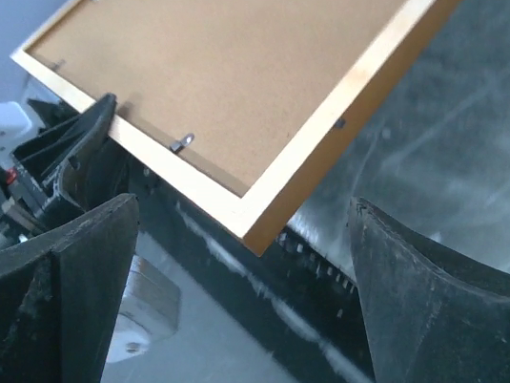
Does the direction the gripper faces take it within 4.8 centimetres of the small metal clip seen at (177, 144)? nope
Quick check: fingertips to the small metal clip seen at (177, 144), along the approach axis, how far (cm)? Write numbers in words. eight centimetres
